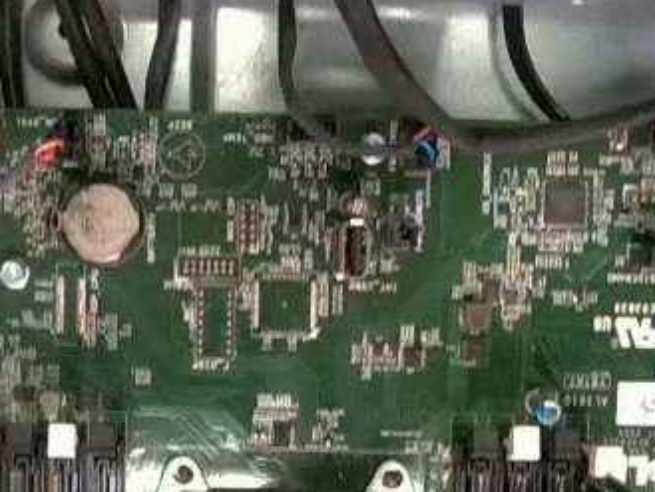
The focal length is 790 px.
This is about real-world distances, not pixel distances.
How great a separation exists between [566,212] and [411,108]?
0.070 metres

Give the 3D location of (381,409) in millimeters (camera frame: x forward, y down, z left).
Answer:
(216, 44, -14)

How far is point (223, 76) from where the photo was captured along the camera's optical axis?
0.226 meters

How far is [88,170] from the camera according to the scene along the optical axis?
8.15 inches

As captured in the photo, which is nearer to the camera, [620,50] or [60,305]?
[60,305]

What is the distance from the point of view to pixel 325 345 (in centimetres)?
21.5

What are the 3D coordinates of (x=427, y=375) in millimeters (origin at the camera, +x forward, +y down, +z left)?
(218, 35, -26)

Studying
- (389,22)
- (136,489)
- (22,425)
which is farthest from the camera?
(389,22)

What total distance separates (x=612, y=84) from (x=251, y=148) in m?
0.106

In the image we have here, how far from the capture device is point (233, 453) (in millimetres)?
212

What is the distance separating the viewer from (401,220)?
217mm

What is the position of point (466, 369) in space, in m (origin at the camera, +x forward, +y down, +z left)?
(0.219, 0.034, -0.037)

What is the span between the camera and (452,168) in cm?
21.9

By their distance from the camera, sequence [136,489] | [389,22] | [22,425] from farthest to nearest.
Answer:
[389,22]
[136,489]
[22,425]

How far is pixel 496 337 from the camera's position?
0.220 m

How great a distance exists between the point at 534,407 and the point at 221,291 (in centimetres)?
9.0

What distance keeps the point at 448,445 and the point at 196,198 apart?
0.314ft

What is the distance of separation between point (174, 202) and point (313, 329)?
5.1 centimetres

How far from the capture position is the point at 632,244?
0.224 metres

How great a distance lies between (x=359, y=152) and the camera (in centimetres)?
21.4

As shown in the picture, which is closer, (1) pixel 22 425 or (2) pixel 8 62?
(1) pixel 22 425

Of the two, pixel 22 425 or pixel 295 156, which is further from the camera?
pixel 295 156
